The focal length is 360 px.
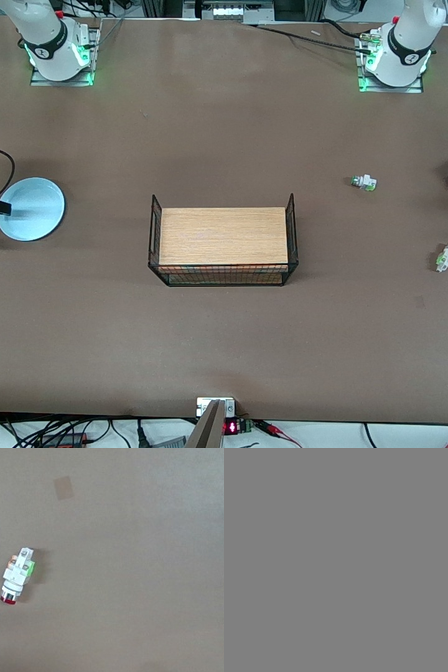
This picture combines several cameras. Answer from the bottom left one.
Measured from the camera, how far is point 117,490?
0.52m

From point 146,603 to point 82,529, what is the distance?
0.465ft

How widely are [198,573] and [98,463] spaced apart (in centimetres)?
21.0

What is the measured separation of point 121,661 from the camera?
1.749 ft

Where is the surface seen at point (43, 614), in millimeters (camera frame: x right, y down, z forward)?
(-102, 83, 527)

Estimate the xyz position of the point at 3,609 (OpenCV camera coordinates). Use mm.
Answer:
(-164, 74, 526)

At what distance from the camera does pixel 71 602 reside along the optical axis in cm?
52.7

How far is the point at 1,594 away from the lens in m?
0.50

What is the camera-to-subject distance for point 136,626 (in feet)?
1.74

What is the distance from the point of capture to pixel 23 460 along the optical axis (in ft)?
1.69

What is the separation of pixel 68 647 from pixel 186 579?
0.655 ft

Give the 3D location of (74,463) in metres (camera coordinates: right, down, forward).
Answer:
(-0.053, -0.134, 0.517)

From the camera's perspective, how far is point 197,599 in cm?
53.0

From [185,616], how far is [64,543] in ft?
0.68

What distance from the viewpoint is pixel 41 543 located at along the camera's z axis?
1.711 feet

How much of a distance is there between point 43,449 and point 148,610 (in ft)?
0.90

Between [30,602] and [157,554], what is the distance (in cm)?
19.8

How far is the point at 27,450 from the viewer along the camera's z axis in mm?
515
